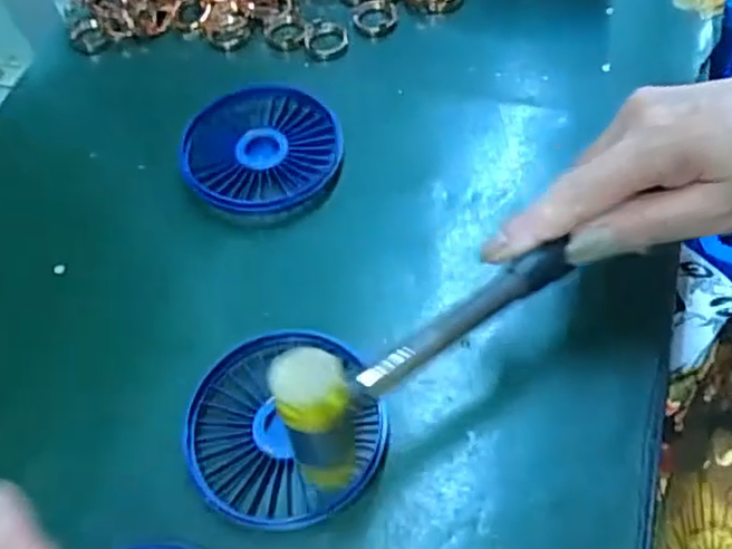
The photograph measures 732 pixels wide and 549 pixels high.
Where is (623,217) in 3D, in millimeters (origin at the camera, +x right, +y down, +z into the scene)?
(102, -23, 285)

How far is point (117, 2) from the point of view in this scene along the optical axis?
47.1 cm

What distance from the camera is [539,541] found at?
0.292 meters

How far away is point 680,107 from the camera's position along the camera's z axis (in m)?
0.280

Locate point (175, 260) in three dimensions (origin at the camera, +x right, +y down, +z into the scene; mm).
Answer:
(-99, -7, 380)

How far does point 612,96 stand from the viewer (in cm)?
41.1

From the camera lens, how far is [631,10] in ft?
1.489

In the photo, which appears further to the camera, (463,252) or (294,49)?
(294,49)

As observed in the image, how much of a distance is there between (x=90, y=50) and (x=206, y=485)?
11.68 inches

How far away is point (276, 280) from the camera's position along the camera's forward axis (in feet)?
1.198

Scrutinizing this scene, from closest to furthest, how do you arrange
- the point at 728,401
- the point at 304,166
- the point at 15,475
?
1. the point at 728,401
2. the point at 15,475
3. the point at 304,166

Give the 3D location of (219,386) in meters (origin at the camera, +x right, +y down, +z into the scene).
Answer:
(-0.067, 0.051, 0.332)

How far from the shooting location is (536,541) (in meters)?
0.292

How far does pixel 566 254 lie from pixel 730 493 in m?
0.106

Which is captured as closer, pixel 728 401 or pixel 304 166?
pixel 728 401

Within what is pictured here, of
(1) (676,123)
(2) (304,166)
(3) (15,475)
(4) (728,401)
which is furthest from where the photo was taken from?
(2) (304,166)

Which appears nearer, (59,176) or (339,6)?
(59,176)

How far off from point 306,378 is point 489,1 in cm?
32.5

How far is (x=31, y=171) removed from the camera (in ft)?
1.344

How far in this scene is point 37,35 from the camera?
0.452 metres

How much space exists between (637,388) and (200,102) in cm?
28.7

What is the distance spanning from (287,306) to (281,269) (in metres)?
0.021

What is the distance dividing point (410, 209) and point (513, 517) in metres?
0.163
